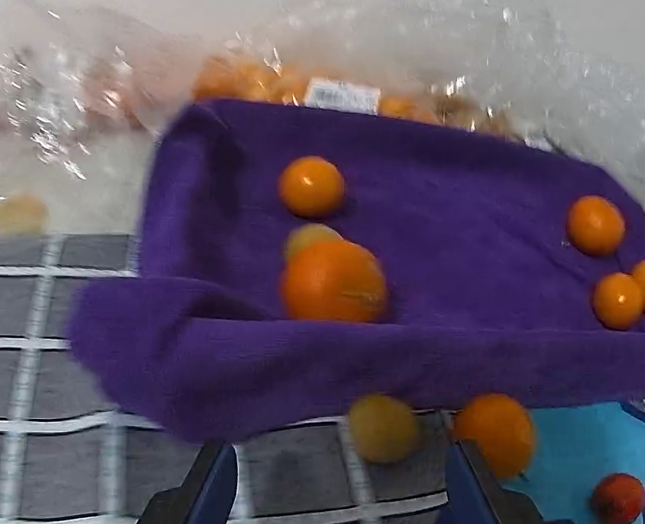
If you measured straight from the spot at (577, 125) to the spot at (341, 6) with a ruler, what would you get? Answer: Close to 0.252 m.
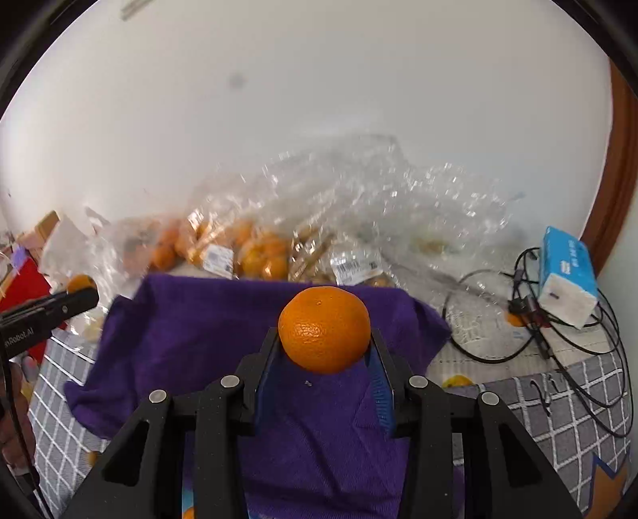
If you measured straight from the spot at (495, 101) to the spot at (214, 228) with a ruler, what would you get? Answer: Close to 0.425 m.
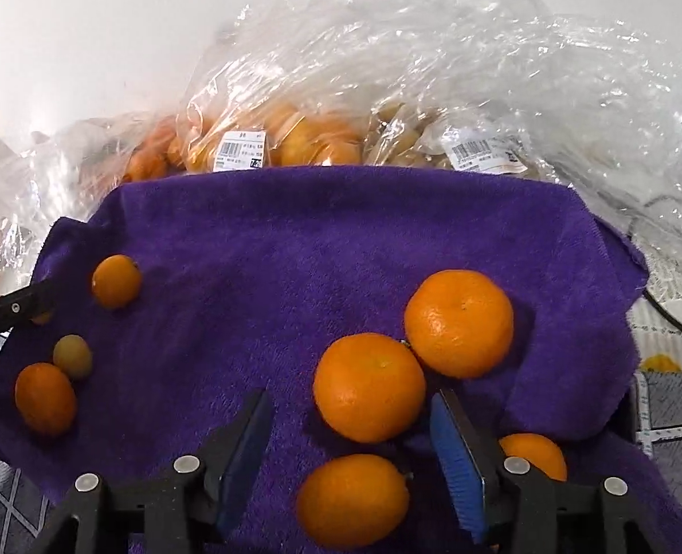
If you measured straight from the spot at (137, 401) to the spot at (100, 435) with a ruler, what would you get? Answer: Close to 0.030 m.
